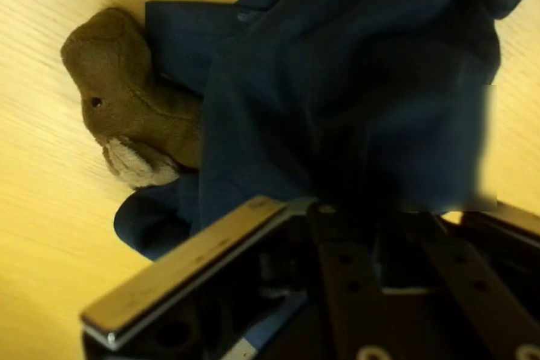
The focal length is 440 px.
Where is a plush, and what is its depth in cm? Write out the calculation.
Location: (140, 111)
Edges: (91, 18), (177, 177)
Apparent size = sqrt((177 - 91)^2 + (177 - 18)^2) = 181 px
Real size: about 10.2 cm
Depth = focal length * real size / apparent size = 440 * 10.2 / 181 = 24.8 cm
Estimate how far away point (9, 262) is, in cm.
37.2
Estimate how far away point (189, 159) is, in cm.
26.8
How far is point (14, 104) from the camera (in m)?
0.288
